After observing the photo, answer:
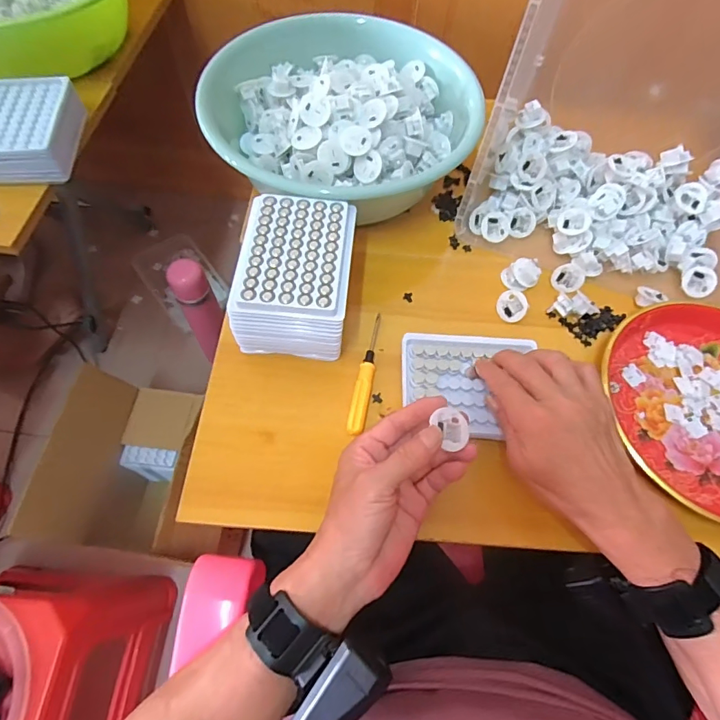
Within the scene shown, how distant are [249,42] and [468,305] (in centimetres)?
37.2

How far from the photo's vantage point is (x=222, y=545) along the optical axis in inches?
26.53

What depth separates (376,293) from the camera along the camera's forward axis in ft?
1.574

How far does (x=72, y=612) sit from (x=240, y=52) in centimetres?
66.2

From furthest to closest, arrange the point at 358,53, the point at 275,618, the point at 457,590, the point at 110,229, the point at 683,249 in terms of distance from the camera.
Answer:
the point at 110,229, the point at 358,53, the point at 683,249, the point at 457,590, the point at 275,618

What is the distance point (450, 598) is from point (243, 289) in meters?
0.332

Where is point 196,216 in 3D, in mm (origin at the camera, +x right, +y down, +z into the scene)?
(-389, -344, 1080)

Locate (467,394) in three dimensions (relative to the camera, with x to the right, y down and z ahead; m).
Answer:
(0.099, 0.032, 0.416)

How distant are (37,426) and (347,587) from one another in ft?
2.790

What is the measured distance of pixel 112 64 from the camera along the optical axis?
1.941 feet

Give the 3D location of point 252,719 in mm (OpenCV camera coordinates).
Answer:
(-66, 221, 281)

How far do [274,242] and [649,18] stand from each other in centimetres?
44.9

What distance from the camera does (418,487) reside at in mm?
365

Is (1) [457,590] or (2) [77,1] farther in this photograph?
(2) [77,1]

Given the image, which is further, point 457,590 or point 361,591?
point 457,590

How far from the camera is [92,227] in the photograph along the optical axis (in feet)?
3.065

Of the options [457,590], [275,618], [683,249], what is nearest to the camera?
[275,618]

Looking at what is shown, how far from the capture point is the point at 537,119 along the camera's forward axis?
49.2cm

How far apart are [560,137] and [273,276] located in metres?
0.366

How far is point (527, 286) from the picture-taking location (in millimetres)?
479

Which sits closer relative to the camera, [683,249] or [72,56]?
[683,249]

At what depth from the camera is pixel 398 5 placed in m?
0.698

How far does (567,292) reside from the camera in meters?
0.474
